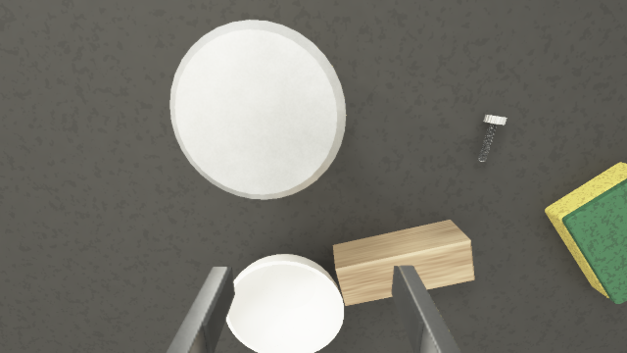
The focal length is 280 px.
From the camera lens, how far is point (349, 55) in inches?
8.26

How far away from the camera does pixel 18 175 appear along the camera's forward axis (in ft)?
0.787

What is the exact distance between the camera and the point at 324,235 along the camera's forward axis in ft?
0.838

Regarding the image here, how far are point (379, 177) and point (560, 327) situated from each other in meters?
0.249

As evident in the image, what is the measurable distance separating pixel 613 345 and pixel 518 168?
0.235 m

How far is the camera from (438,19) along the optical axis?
0.202 metres

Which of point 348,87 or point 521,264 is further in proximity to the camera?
point 521,264

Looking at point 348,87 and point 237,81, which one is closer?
point 237,81

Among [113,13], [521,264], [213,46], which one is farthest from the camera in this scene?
[521,264]

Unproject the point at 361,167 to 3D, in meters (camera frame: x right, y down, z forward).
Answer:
(0.040, -0.008, 0.236)

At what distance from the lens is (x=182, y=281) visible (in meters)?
0.272

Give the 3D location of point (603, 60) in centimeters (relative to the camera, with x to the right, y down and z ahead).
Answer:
(21.5, -8.6, 20.9)

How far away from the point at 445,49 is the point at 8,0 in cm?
31.4

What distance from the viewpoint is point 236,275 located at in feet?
0.882

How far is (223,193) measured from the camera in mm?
244

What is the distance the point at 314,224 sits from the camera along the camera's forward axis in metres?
0.252

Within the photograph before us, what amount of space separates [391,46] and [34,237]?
13.76 inches

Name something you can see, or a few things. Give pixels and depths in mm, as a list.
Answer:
- bolt [490, 134]: 217 mm
- can [258, 109]: 114 mm
- block [408, 246]: 227 mm
- bowl [285, 306]: 274 mm
- sponge [598, 229]: 224 mm
